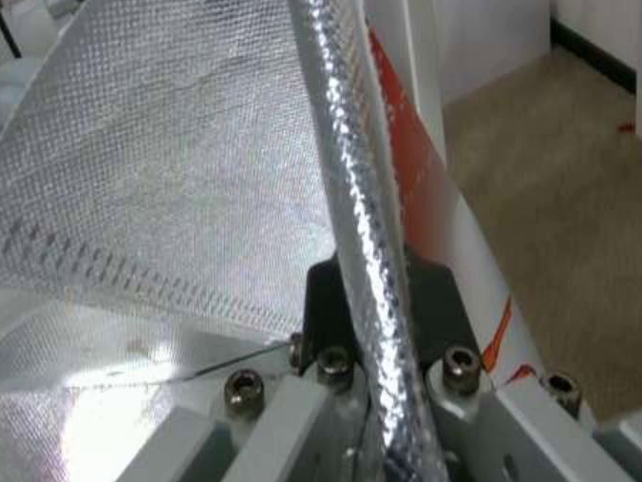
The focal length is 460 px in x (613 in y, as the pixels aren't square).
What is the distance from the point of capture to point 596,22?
3.961ft

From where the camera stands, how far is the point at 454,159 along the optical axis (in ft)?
4.122

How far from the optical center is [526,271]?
37.45 inches

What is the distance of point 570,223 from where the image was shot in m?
0.977

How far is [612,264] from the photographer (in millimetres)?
882

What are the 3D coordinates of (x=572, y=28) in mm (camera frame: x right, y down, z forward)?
(736, -468, 1318)

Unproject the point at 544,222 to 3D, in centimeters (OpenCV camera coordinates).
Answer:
(49.6, -3.0, 100.8)

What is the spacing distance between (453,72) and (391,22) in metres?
0.229

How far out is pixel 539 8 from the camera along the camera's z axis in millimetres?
1337

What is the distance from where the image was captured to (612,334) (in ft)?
2.621

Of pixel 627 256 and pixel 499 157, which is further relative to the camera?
pixel 499 157

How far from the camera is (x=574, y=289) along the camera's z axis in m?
0.880

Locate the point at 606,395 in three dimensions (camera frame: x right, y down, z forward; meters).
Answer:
(0.466, 0.189, 0.738)

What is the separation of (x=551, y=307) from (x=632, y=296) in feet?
0.452

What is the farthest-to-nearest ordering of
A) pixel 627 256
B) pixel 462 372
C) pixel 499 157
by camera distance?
pixel 499 157
pixel 627 256
pixel 462 372

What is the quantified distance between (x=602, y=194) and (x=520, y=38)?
1.772 ft

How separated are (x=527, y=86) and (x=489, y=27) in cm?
17.2

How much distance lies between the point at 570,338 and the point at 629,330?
96 millimetres

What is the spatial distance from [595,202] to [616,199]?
1.60 inches

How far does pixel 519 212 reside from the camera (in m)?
1.055

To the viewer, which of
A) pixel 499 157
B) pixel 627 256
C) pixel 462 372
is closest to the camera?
pixel 462 372

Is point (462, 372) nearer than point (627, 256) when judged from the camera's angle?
Yes
